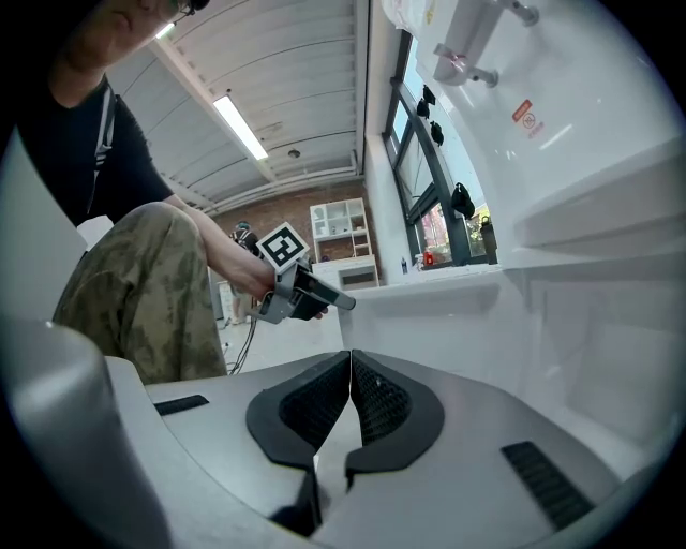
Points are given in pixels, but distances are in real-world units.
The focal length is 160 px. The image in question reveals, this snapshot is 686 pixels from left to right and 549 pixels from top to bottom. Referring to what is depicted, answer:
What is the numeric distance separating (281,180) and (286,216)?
74.2 cm

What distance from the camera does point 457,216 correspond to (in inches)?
40.73

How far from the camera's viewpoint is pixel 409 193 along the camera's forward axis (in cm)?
176.4

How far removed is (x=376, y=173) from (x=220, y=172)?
3060 mm

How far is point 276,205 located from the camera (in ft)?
10.59

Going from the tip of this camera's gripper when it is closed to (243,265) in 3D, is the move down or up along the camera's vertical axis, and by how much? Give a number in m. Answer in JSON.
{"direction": "up", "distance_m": 0.068}

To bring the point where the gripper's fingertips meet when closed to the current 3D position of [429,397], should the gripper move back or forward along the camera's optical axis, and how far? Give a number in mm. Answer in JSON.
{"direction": "back", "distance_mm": 50}

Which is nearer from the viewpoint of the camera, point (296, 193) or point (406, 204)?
point (406, 204)

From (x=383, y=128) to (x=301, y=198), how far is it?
6.803 ft

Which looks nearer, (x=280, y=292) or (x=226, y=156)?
(x=280, y=292)

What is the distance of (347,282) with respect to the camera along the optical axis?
2.82 m

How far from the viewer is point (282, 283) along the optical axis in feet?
0.79

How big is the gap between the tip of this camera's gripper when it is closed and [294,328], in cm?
178.3

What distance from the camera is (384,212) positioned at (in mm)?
2082

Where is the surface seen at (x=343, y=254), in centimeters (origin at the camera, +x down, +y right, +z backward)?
(-36.7, -14.2, -304.3)

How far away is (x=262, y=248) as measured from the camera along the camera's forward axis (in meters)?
0.24

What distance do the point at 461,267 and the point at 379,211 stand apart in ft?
5.43

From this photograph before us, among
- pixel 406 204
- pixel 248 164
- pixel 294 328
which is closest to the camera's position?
pixel 294 328

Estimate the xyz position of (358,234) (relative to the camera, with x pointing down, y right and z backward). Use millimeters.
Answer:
(-744, 140, -2975)

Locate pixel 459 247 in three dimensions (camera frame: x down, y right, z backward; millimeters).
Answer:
(-193, 773, -1028)

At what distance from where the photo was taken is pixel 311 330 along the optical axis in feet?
5.03

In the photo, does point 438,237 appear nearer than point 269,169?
Yes

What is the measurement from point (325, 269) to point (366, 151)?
216.2 centimetres

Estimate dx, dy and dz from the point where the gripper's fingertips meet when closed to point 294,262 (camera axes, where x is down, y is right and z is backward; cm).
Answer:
(-7.2, -8.3, -14.1)

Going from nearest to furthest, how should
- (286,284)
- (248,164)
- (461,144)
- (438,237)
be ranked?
(286,284), (461,144), (438,237), (248,164)

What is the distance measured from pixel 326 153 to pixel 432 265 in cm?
281.5

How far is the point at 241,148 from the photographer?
6.085 ft
